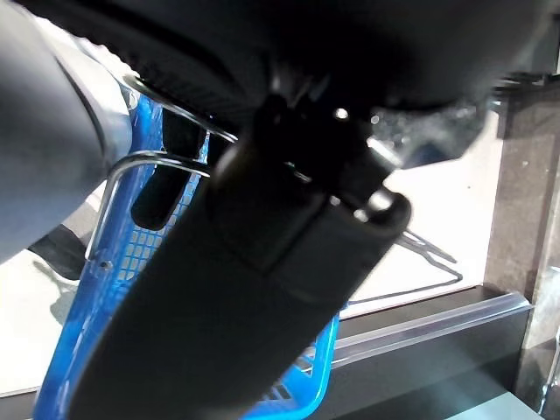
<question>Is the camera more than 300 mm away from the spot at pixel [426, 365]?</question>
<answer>Yes.</answer>
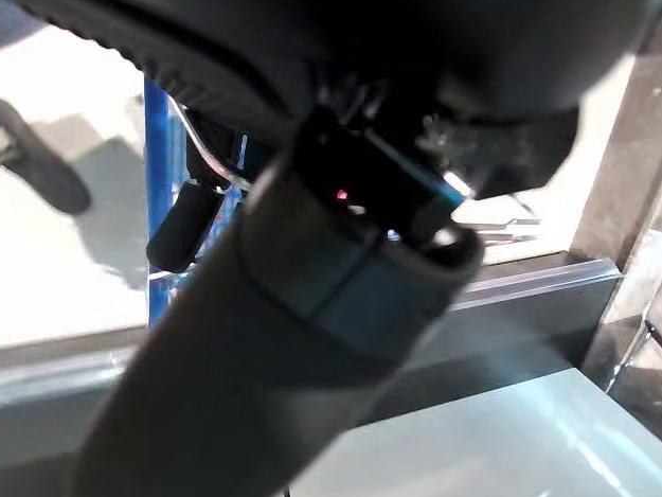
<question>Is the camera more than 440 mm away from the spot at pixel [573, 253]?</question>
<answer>Yes.</answer>
